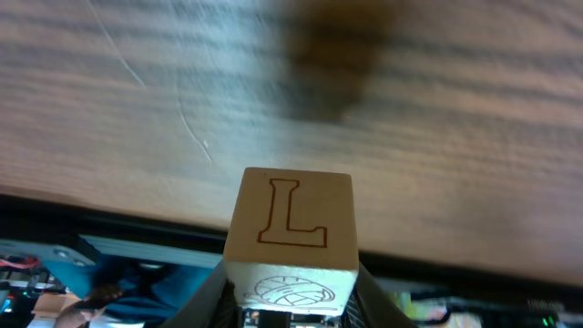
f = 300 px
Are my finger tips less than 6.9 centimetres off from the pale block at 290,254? Yes
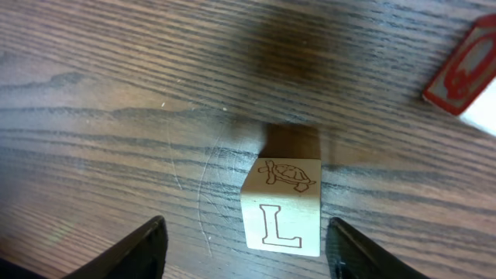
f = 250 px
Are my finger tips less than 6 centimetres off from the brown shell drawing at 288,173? Yes
